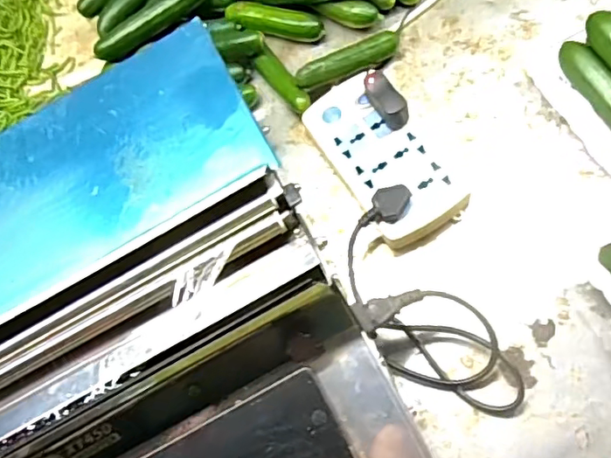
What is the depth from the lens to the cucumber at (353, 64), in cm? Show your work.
Edges: (296, 84), (400, 38)
Physical span across the line of sight ≈ 12.5 cm
Span in pixels = √((400 - 296)² + (84 - 38)²) = 114 px
Focal length ≈ 550 px
Depth = focal length × physical span / span in pixels = 550 × 12.5 / 114 = 60.3 cm
